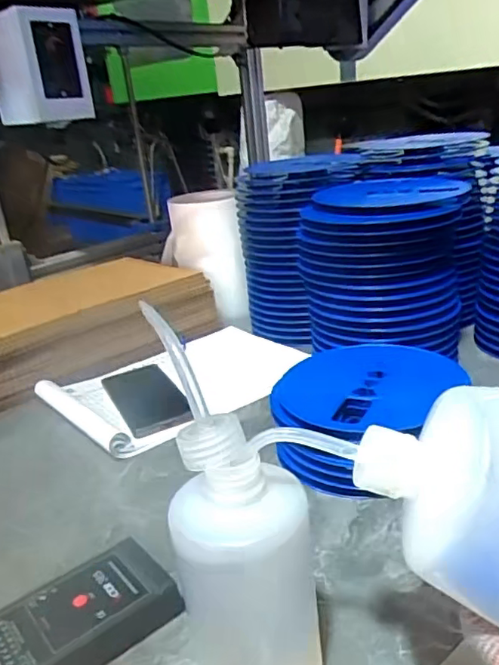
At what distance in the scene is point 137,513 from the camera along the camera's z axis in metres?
0.508

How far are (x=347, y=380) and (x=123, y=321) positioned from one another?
36.3 centimetres

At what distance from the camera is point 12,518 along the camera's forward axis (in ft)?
1.715

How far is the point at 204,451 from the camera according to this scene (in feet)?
0.888

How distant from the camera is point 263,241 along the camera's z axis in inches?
31.31

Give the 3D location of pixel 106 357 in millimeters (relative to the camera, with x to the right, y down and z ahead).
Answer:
(-190, 34, 785)

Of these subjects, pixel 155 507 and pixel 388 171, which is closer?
pixel 155 507

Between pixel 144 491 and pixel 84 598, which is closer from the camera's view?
pixel 84 598

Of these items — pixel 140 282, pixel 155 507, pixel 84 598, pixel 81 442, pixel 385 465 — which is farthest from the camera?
pixel 140 282

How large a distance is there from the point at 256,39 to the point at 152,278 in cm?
52.0

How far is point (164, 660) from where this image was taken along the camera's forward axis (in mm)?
363

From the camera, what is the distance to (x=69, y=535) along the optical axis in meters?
0.496

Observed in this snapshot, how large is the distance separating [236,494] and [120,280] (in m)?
0.655

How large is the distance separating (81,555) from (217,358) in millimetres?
444

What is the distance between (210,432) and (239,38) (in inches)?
47.19

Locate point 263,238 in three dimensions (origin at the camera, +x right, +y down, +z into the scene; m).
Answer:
(0.020, -0.125, 0.793)

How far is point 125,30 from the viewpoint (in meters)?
1.133

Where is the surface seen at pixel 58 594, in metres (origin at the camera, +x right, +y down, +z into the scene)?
(-0.129, 0.177, 0.392)

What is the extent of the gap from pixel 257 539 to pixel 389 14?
109.3 cm

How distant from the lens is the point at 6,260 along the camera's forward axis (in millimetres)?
1028

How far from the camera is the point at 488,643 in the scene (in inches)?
10.18

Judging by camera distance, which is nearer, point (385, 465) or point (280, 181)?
point (385, 465)

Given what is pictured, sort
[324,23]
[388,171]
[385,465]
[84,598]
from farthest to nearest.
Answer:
1. [324,23]
2. [388,171]
3. [84,598]
4. [385,465]
